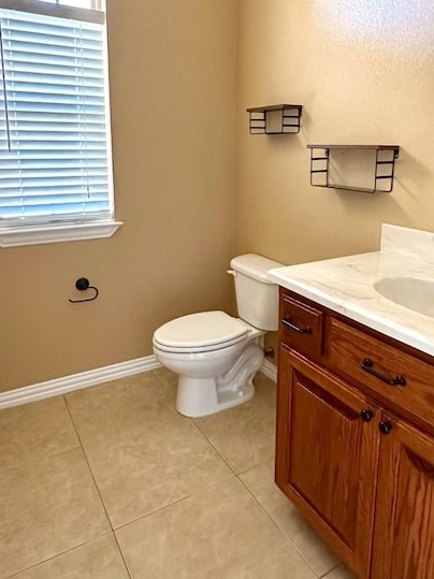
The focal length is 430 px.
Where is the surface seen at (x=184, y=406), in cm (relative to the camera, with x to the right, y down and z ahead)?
(-16, 58, 236)

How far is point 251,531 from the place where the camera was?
1701 millimetres

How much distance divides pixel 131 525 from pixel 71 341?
1.10m

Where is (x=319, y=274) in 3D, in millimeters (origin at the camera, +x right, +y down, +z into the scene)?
(347, -58, 1446)

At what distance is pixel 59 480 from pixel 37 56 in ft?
6.41

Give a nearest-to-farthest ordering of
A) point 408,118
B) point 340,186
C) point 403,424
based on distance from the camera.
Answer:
point 403,424, point 408,118, point 340,186

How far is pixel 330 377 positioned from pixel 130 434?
49.2 inches

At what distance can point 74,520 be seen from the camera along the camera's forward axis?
1780 mm

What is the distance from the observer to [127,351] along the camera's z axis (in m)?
2.71

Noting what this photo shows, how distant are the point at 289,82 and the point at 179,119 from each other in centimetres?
69

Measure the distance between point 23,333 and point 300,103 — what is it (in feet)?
6.15

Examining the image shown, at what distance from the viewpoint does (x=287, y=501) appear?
1.83 meters

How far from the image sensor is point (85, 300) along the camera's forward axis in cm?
250

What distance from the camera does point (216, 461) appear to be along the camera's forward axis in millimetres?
2043

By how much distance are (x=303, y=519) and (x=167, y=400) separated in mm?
995

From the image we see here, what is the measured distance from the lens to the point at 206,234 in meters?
2.74

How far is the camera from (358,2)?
1616 millimetres

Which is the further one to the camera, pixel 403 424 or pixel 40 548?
pixel 40 548

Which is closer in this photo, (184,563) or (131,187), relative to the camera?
(184,563)

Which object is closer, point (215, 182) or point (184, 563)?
point (184, 563)

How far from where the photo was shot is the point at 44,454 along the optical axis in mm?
2124

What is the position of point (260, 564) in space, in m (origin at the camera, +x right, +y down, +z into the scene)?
(0.15, 0.89, 1.58)

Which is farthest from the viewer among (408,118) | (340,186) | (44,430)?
(44,430)
